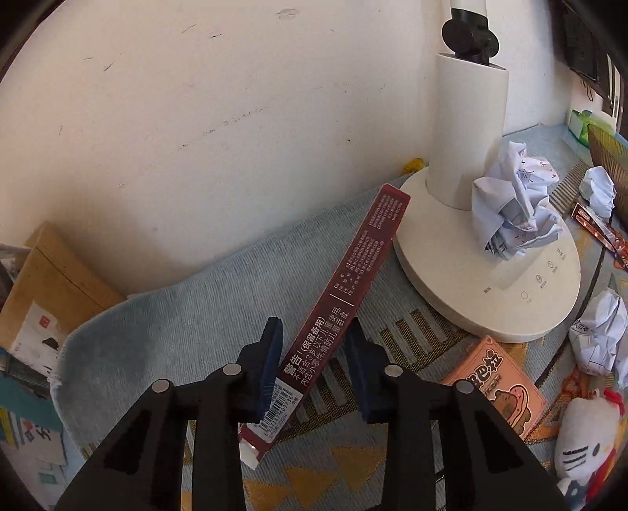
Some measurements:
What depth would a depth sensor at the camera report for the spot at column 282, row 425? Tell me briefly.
Maybe 0.090 m.

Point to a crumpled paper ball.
column 510, row 208

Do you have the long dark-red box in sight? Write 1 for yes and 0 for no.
1

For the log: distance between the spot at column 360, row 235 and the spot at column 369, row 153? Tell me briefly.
The distance is about 0.090 m.

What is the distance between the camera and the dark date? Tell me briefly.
No dark date in view, so I can't say.

